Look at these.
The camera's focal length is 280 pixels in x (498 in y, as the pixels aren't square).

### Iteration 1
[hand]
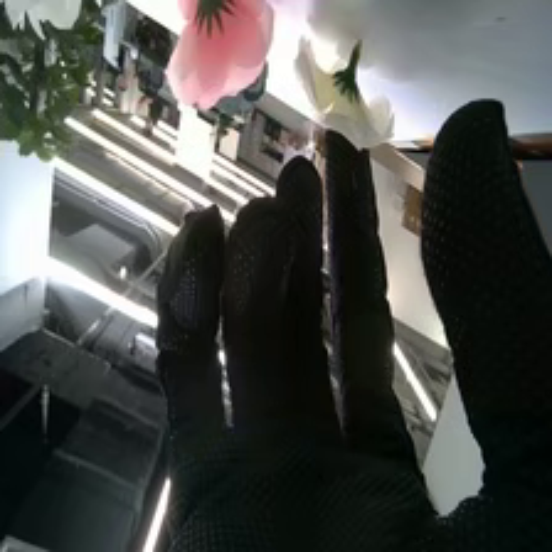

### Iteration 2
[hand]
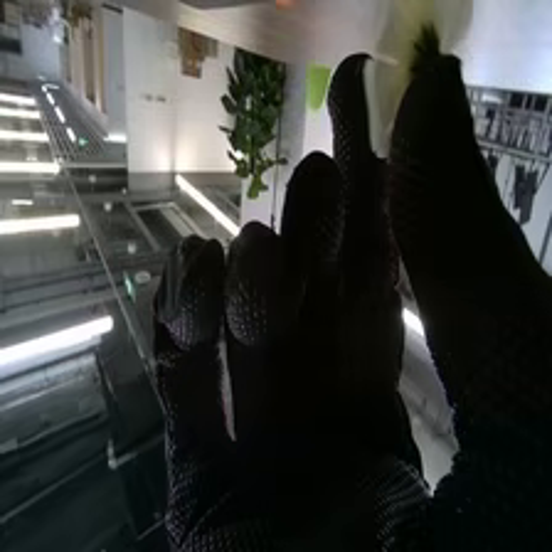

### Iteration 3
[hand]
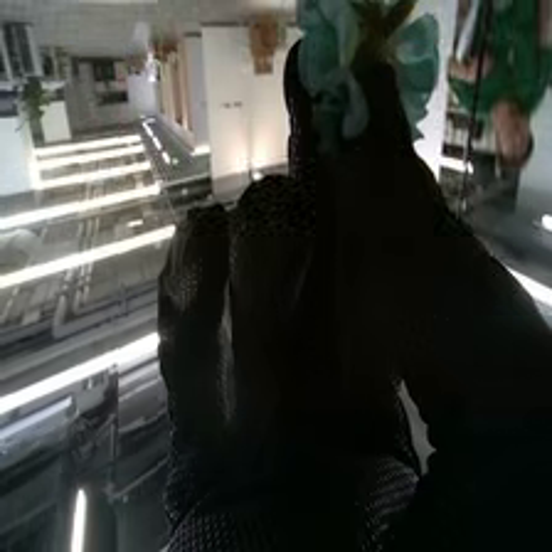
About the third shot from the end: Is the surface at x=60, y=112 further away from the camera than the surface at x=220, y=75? yes
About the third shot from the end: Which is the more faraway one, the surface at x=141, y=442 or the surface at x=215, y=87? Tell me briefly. The surface at x=141, y=442 is the more distant one.
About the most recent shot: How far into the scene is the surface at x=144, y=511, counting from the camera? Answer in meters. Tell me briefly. The surface at x=144, y=511 sits about 2.60 m away.
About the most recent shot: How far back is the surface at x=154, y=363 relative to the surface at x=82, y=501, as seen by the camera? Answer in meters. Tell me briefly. 1.42 m more distance.
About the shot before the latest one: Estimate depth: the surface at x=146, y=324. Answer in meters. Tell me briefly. It's roughly 3.77 m from the lens.
